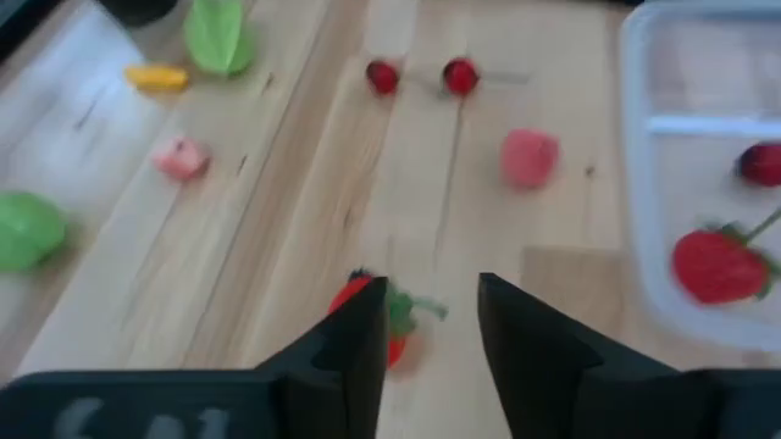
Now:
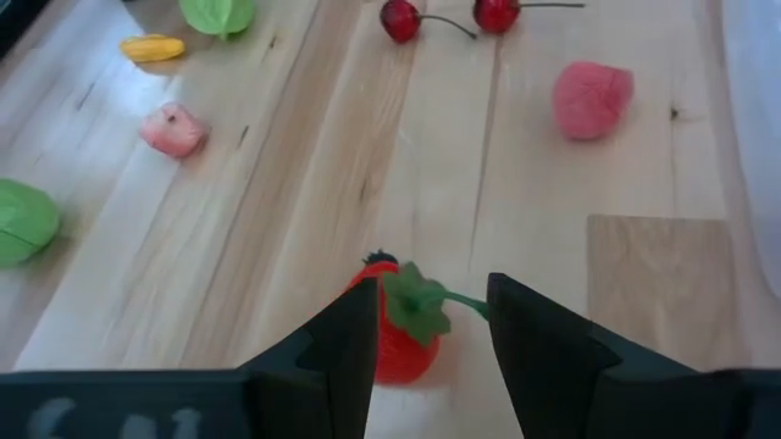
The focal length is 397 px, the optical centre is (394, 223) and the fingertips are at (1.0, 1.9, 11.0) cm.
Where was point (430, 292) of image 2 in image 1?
[402, 301]
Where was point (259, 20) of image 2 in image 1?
[257, 61]
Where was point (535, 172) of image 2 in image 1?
[484, 211]
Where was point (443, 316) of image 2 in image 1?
[410, 320]
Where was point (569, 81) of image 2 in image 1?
[512, 143]
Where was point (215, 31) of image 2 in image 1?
[218, 68]
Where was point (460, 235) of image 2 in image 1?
[426, 257]
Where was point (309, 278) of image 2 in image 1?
[300, 290]
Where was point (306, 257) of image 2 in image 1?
[298, 272]
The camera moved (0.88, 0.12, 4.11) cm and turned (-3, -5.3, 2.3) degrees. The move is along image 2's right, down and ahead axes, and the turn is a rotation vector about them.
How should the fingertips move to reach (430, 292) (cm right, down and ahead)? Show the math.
In image 1: (402, 301)
Lens distortion: small
With the camera's turn undone = (402, 301) rotated by (3, 5.3, -2.3) degrees = (441, 279)
Disparity in y = 279 - 292 = -13 px
Pixels from centre = 279 - 223 = 56 px
Depth = (focal length * move down - pixels from centre * move ahead) / disparity = (397 * 0.12 - 56 * 4.11) / (-13) = (47.64 - 230.16) / (-13) = -182.52 / (-13) = 14.0 cm
Right of the camera = (x - centre x) * depth / focal length = (430 - 394) * 14.0 / 397 = 1.3 cm
Down from the camera = (y - centre y) * depth / focal length = (292 - 223) * 14.0 / 397 = 2.4 cm
Offset = (right, down, depth) - fingertips = (1.3, 2.4, 14.0) - (1.0, 1.9, 11.0) = (0.3, 0.5, 3.0) cm
Between the fingers? no
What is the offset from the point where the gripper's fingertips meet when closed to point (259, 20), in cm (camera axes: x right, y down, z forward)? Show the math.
In image 1: (257, 61)
Lens distortion: small
With the camera's turn undone = (257, 61) rotated by (3, 5.3, -2.3) degrees = (288, 46)
Disparity in x = 288 - 259 = 29 px
Pixels from centre = 288 - 394 = -106 px
Depth = (focal length * move right - pixels from centre * move ahead) / disparity = (397 * 0.88 - (-106) * 4.11) / 29 = (349.36 - (-435.66)) / 29 = 785.02 / 29 = 27.1 cm
Right of the camera: about -9.3 cm
Down from the camera: about -14.1 cm
Offset = (right, down, depth) - fingertips = (-9.3, -14.1, 27.1) - (1.0, 1.9, 11.0) = (-10.3, -16.0, 16.1) cm
Between the fingers? no
